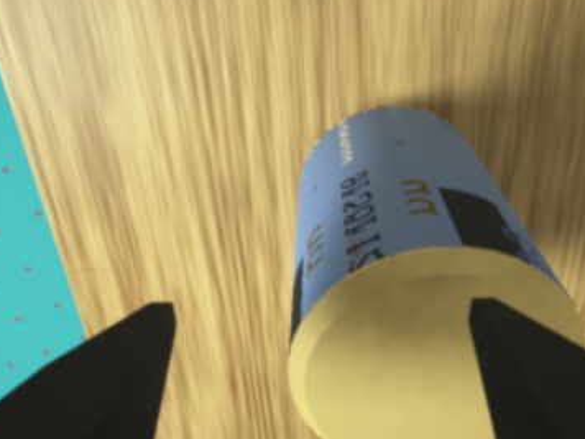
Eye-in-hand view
pixel 262,398 compared to the can near 405,290, nearer: the can near 405,290
farther from viewpoint pixel 350,370 vs pixel 17,61: pixel 17,61
camera-to-pixel 561,134 distance: 22 cm
true distance the can near 405,290 to pixel 561,134: 14 cm
more distant of pixel 234,9 / pixel 109,168: pixel 109,168
camera depth of pixel 12,40: 21 cm
Euclidean pixel 12,40–pixel 109,168: 6 cm
